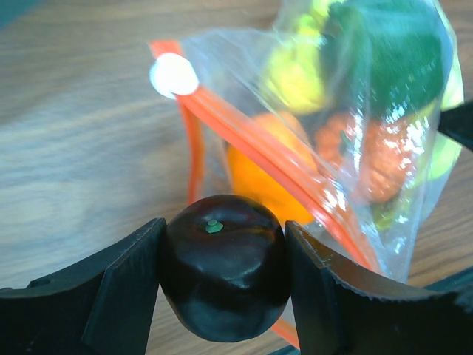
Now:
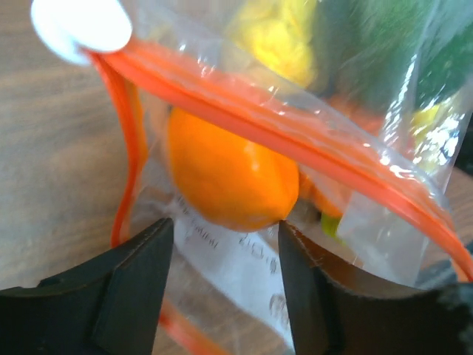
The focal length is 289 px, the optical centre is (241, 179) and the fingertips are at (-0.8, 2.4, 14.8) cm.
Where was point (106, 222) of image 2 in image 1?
[176, 206]
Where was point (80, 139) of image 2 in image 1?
[160, 146]
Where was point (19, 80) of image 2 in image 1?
[124, 109]
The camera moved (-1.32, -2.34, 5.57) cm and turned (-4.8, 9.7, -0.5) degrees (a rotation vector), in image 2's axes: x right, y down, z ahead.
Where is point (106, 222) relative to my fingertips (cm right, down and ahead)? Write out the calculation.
Match in image 1: (176, 206)
Lens distortion: small
Corrected for the turn = (176, 206) rotated by (4.8, -9.7, 0.5) degrees = (122, 182)
Shift in y = 182 − 222 = -40 px
Pixels from centre = 182 − 179 = 3 px
Depth = (focal length × move down − pixels from centre × move ahead) ÷ shift = (289 × (-2.34) − 3 × 5.57) ÷ (-40) = (-676.26 − 16.71) ÷ (-40) = -692.97 ÷ (-40) = 17.3 cm
Right of the camera = (x − centre x) × depth ÷ focal length = (106 − 241) × 17.3 ÷ 289 = -8.1 cm
Down from the camera = (y − centre y) × depth ÷ focal length = (222 − 179) × 17.3 ÷ 289 = 2.6 cm
From the fingertips = (right, down, depth) − fingertips = (-8.1, 2.6, 17.3) − (-0.8, 2.4, 14.8) = (-7.3, 0.2, 2.5) cm
Between the fingers? no
